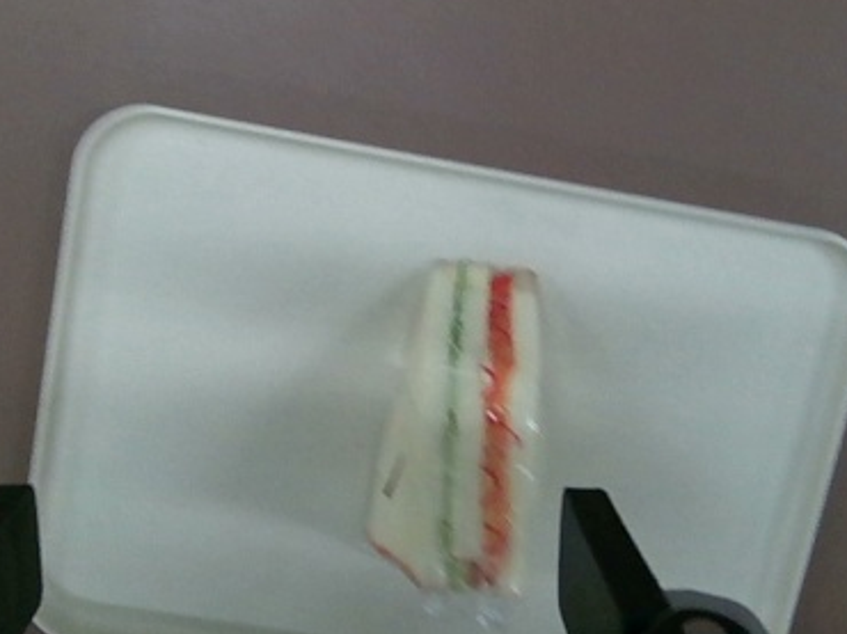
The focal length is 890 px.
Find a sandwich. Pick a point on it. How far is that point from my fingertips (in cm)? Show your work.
Where the fingertips would meet: pixel (306, 500), depth ≈ 16.3 cm
Sandwich: pixel (470, 431), depth ≈ 35.9 cm
Forward = object depth - fingertip depth = 35.9 - 16.3 = 19.6 cm
Right of the fingertips ≈ 5.2 cm
Down from the fingertips ≈ 3.5 cm
Total distance = √(forward² + right² + down²) = √(19.6² + 5.2² + 3.5²) = 20.6 cm
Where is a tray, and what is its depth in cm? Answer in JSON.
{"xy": [209, 344], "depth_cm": 42.0}
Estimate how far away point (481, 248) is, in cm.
41.7
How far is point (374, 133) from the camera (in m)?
0.41
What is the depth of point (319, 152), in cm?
40.9
